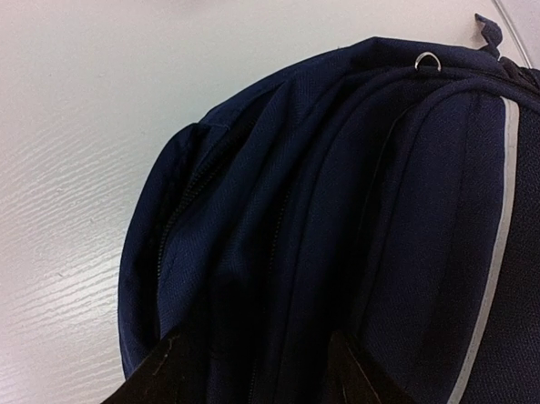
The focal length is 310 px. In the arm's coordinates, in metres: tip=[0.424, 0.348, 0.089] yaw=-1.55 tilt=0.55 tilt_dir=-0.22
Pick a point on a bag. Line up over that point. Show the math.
Bag: pixel (344, 237)
Spot straight below the gripper: (256, 312)
Gap right in the picture ≈ 0.041 m
Gap up in the picture ≈ 0.030 m
Picture right, in the arm's axes = (cos(yaw), sin(yaw)) = (cos(-1.55), sin(-1.55)) = (0.021, -1.000)
Picture up, in the arm's axes = (-sin(yaw), cos(yaw)) = (1.000, 0.021)
Move = gap right * picture right + gap up * picture up = 0.041 * (0.021, -1.000) + 0.030 * (1.000, 0.021) = (0.031, -0.040) m
Goal = tip + move = (0.424, 0.348) + (0.031, -0.040) = (0.455, 0.308) m
Distance to move = sqrt(0.031^2 + (-0.040)^2) = 0.051 m
Lined up to begin with (within 0.02 m)? 0.051 >= 0.02, so no
